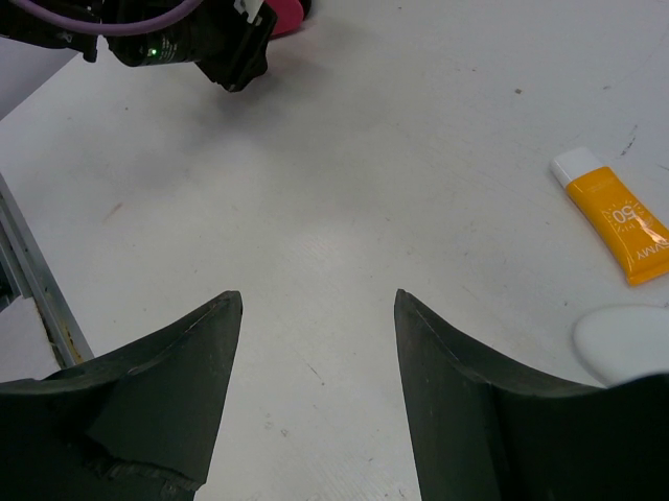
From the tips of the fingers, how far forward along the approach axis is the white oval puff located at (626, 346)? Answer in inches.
Looks like 1.8 inches.
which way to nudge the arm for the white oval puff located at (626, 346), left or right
Pretty sure it's right.
